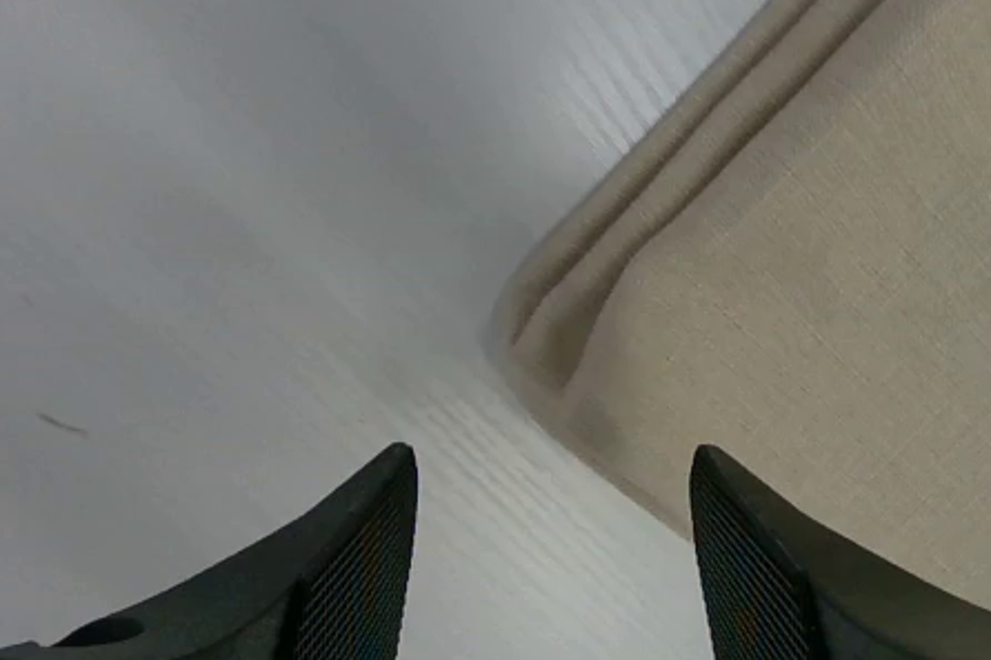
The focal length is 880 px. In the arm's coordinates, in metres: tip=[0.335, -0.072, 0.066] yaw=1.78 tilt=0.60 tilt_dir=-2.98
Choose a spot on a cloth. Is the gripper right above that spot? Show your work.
Cloth: pixel (936, 258)
Spot straight below the gripper: (546, 382)
Gap right in the image ≈ 0.087 m
Gap up in the image ≈ 0.029 m
Image right, in the arm's axes = (cos(yaw), sin(yaw)) = (cos(1.78), sin(1.78)) = (-0.208, 0.978)
Image up, in the arm's axes = (-sin(yaw), cos(yaw)) = (-0.978, -0.208)
Move = gap right · image right + gap up · image up = 0.087 · (-0.208, 0.978) + 0.029 · (-0.978, -0.208) = (-0.046, 0.079) m
Goal = tip + move = (0.335, -0.072) + (-0.046, 0.079) = (0.289, 0.007) m
Distance to move = √((-0.046)² + 0.079²) = 0.091 m
Lined up (within 0.02 m)? 0.091 ≥ 0.02, so no
